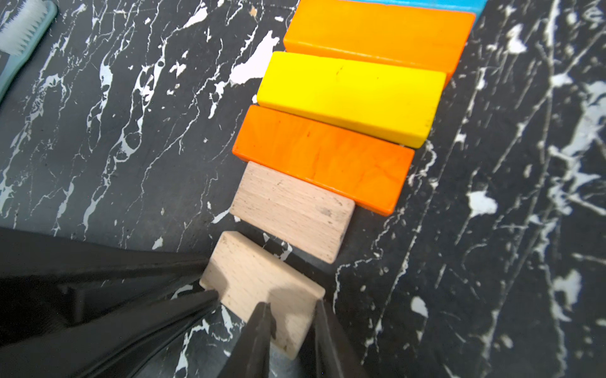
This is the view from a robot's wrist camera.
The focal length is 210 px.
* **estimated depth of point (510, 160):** 9 cm
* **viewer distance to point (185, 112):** 15 cm
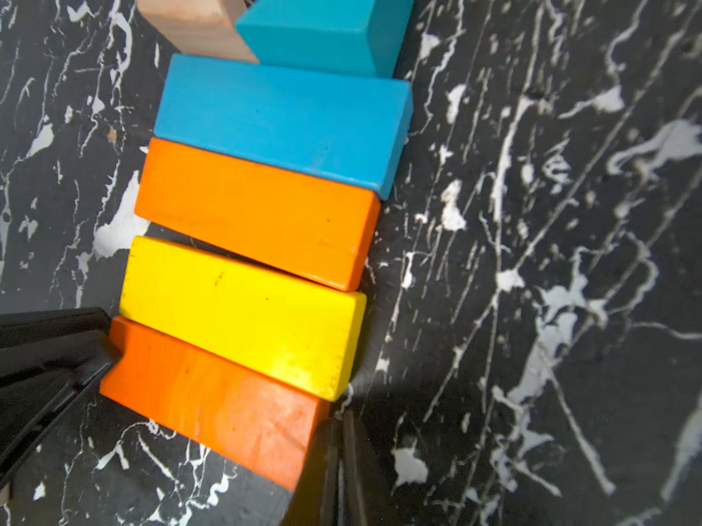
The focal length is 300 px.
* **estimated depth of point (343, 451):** 8 cm
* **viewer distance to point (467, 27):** 9 cm
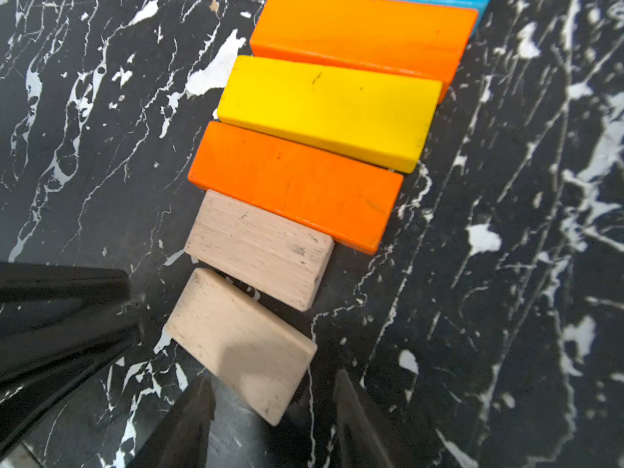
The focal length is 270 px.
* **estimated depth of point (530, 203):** 11 cm
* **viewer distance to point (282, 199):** 11 cm
